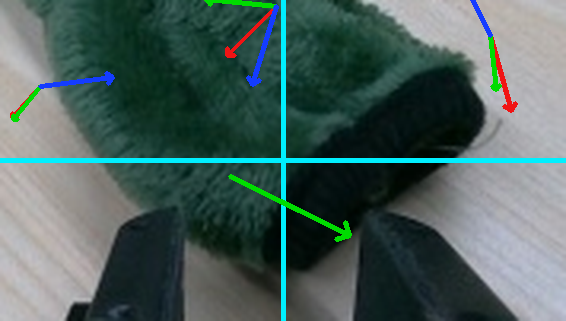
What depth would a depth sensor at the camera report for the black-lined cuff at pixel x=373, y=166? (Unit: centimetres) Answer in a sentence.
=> The range from the camera to the black-lined cuff at pixel x=373, y=166 is 10.0 centimetres.
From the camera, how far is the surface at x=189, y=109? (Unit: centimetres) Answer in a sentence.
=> The estimated depth of the surface at x=189, y=109 from the camera is 11.1 centimetres.
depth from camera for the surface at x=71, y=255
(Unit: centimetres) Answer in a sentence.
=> Measured from the camera, the surface at x=71, y=255 is 13.1 centimetres away.
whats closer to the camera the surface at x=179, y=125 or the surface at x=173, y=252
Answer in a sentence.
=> Checking the surface at x=179, y=125 against the surface at x=173, y=252, the one with less depth is the surface at x=173, y=252.
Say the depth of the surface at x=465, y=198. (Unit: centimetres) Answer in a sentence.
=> The camera's distance to the surface at x=465, y=198 comes out to 13.4 centimetres.
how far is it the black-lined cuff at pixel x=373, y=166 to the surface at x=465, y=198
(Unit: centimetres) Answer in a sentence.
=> The real-world distance between the black-lined cuff at pixel x=373, y=166 and the surface at x=465, y=198 is approximately 4.0 centimetres.
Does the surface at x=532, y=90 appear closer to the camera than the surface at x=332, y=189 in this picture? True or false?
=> false
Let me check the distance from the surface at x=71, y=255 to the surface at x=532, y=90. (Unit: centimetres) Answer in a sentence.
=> Taking depth into account, the surface at x=71, y=255 and the surface at x=532, y=90 are 9.7 centimetres apart.
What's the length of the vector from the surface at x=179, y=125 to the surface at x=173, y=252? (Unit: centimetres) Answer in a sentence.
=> A string stretched from the surface at x=179, y=125 to the surface at x=173, y=252 would measure 3.1 centimetres.
